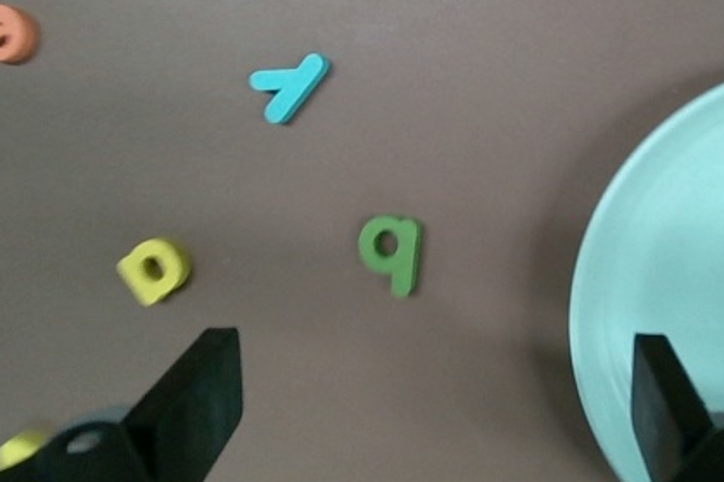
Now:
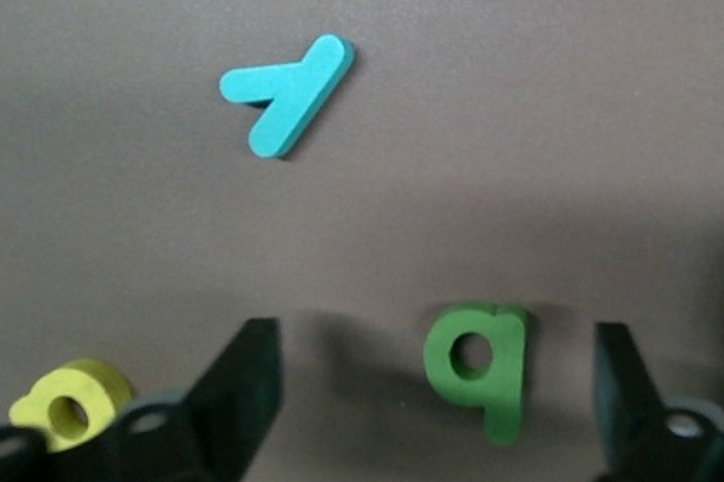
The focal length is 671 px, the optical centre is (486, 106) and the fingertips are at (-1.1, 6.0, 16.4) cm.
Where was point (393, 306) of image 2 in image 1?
[343, 214]
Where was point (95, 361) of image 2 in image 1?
[170, 238]
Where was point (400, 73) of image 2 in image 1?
[355, 78]
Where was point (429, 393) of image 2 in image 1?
[360, 264]
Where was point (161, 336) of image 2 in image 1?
[209, 226]
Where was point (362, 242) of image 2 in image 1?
[327, 176]
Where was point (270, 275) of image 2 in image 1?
[274, 193]
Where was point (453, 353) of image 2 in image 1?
[376, 242]
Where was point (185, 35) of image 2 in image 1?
[231, 48]
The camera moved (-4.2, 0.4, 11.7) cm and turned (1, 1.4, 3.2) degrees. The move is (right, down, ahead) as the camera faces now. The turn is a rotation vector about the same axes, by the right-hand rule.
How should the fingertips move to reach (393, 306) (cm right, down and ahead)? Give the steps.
Match in image 1: (343, 214)
Lens distortion: small
With the camera's turn undone = (343, 214) rotated by (-1, -1.4, -3.2) degrees = (332, 235)
Shift in y = 235 - 306 = -71 px
Pixels from centre = 235 - 106 = 129 px
Depth = (focal length × move down - pixels from centre × move ahead) / shift = (671 × 0.4 - 129 × 11.7) / (-71) = (268.4 - 1509.3) / (-71) = -1240.9 / (-71) = 17.5 cm
Right of the camera = (x - centre x) × depth / focal length = (393 - 486) × 17.5 / 671 = -2.4 cm
Down from the camera = (y - centre y) × depth / focal length = (306 - 106) × 17.5 / 671 = 5.2 cm
From the fingertips = (right, down, depth) - fingertips = (-2.4, 5.2, 17.5) - (-1.1, 6.0, 16.4) = (-1.3, -0.8, 1.1) cm
Between the fingers? maybe
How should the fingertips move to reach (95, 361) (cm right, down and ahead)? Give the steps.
Match in image 1: (170, 238)
Lens distortion: small
With the camera's turn undone = (170, 238) rotated by (-1, -1.4, -3.2) degrees = (157, 270)
Shift in y = 270 - 361 = -91 px
Pixels from centre = 270 - 106 = 164 px
Depth = (focal length × move down - pixels from centre × move ahead) / shift = (671 × 0.4 - 164 × 11.7) / (-91) = (268.4 - 1918.8) / (-91) = -1650.4 / (-91) = 18.1 cm
Right of the camera ≈ -10.7 cm
Down from the camera ≈ 7.0 cm
From the fingertips = (right, down, depth) - fingertips = (-10.7, 7.0, 18.1) - (-1.1, 6.0, 16.4) = (-9.6, 1.0, 1.7) cm
Between the fingers? no
